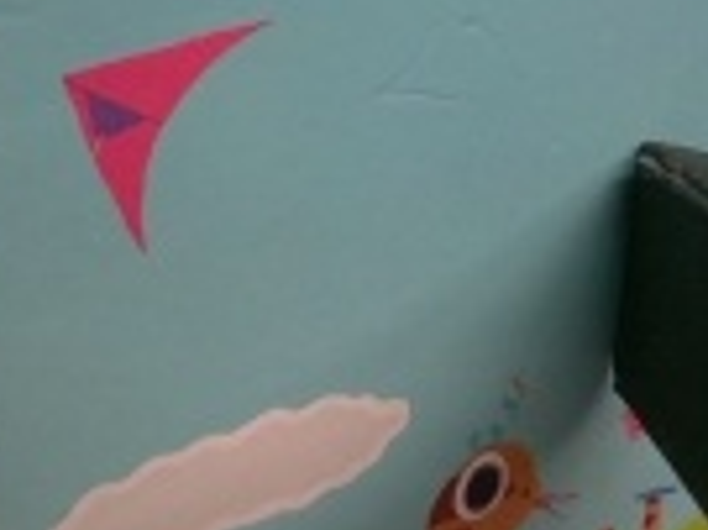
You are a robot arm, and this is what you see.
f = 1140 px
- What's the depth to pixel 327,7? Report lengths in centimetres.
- 7.7cm
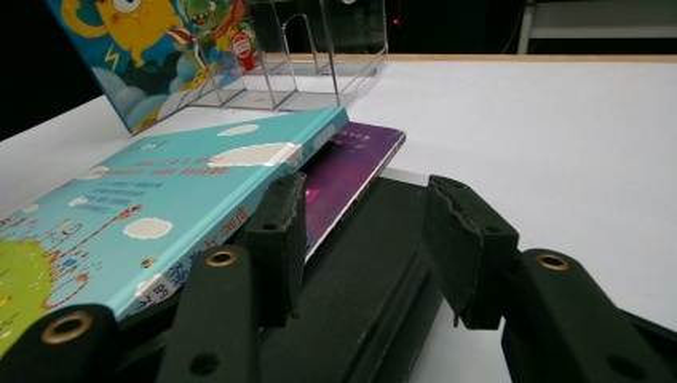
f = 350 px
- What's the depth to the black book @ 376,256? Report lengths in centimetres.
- 15.2cm
